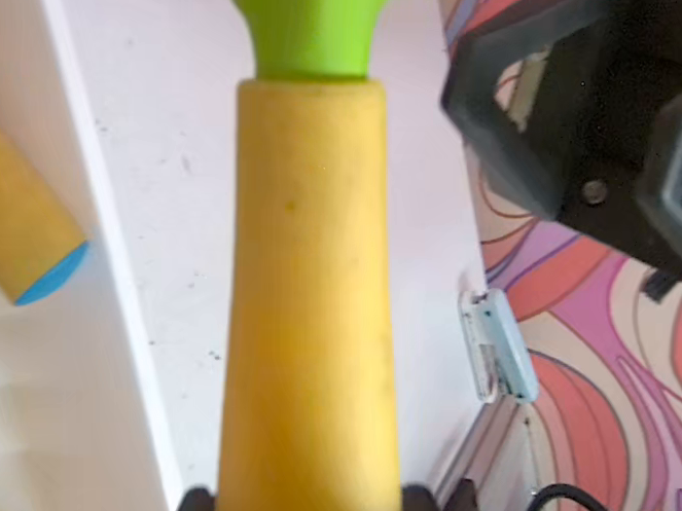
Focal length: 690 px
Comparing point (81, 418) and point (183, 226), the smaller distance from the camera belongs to point (81, 418).
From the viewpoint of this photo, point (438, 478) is twenty-three inches away.
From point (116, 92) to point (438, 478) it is sixteen inches.
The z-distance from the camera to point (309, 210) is three inches.
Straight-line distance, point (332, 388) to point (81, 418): seven inches.
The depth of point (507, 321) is twenty-five inches.
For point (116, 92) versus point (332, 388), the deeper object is point (116, 92).
